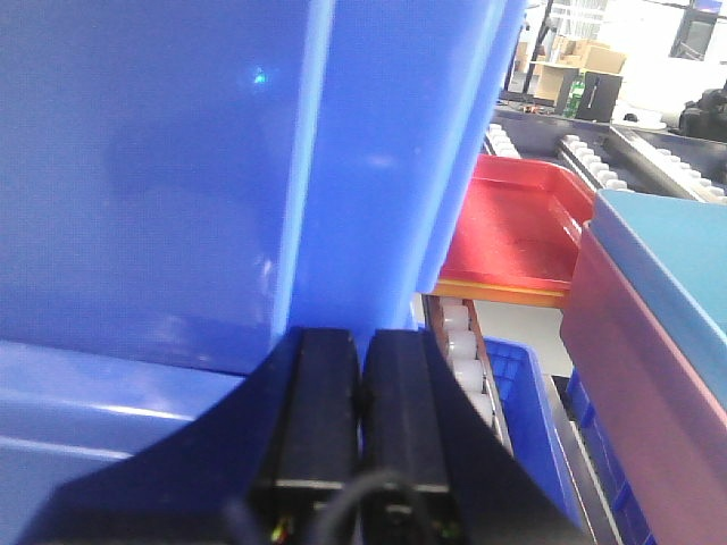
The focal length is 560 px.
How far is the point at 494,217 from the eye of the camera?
0.664 metres

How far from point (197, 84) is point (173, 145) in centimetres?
1.5

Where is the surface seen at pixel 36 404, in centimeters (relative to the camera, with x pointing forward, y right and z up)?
(14.6, -8.1, -4.1)

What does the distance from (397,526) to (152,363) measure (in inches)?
3.85

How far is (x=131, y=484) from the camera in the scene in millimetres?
64

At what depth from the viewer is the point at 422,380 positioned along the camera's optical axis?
3.96 inches

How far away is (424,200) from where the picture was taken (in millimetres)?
137

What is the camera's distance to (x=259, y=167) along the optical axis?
12.4 cm

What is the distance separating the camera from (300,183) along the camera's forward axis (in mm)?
128

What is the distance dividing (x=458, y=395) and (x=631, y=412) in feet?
0.962

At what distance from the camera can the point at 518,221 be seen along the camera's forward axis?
671 mm

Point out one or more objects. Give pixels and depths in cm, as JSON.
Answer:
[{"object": "flat dark-red tray", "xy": [511, 232], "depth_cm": 63.9}]

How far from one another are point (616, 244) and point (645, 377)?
9.5cm

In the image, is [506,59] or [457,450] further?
[506,59]

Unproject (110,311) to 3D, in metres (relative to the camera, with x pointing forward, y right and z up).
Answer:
(0.150, -0.064, -0.017)

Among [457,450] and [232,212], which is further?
[232,212]

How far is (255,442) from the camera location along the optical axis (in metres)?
0.078
